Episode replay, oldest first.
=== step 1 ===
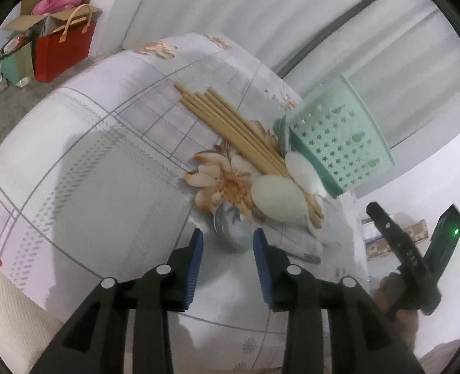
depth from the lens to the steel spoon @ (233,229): Approximately 5.1 inches.
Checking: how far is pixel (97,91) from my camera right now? Estimated at 4.4 inches.
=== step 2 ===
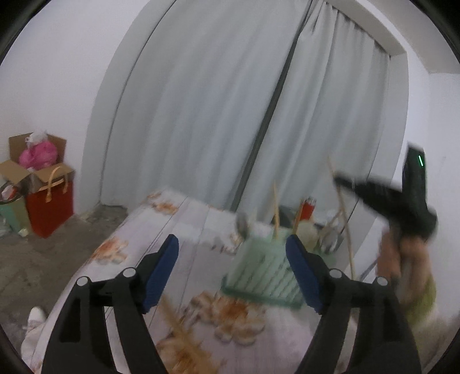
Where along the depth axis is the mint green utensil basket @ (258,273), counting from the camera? 10.7 inches, roughly.
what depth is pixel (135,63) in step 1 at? Roughly 6.1 inches.
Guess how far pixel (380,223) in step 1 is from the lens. Around 5.9 inches.
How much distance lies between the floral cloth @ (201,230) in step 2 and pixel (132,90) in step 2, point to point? About 38.7 inches.
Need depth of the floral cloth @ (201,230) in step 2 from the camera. Maybe 18.8 inches.
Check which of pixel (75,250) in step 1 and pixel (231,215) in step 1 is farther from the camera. Pixel (231,215) in step 1 sits farther back.
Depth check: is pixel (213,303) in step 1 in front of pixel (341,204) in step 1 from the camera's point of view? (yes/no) Yes.
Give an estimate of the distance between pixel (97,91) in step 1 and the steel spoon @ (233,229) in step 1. ~6.3 inches
